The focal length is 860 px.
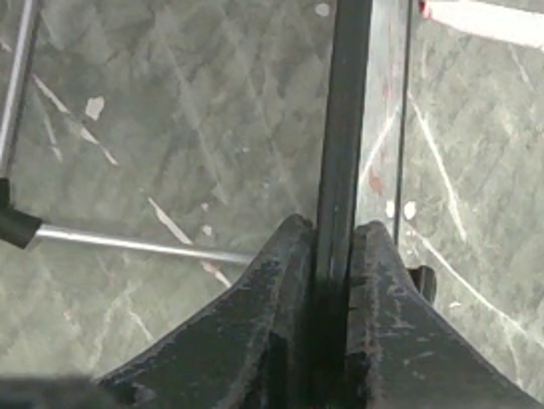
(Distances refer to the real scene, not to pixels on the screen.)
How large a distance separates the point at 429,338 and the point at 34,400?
0.061 m

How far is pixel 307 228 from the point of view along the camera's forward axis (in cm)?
13.7

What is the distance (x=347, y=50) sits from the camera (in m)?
0.132

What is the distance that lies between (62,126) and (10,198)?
1.20 inches

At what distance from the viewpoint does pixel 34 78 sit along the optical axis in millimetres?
303

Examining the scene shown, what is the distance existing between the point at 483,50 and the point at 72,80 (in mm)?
203

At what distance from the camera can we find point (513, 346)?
1.278 ft

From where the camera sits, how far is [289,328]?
9.8cm

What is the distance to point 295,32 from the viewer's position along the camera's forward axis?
358 millimetres

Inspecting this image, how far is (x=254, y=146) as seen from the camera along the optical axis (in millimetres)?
340

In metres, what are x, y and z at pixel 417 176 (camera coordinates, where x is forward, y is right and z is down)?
(0.376, 0.065, -0.013)

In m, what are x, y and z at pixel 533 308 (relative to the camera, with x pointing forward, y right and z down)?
(0.399, 0.124, 0.049)

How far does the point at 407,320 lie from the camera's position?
9.9 cm

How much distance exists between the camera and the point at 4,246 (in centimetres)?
29.1

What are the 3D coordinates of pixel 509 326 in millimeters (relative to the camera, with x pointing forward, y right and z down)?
(389, 109, 55)
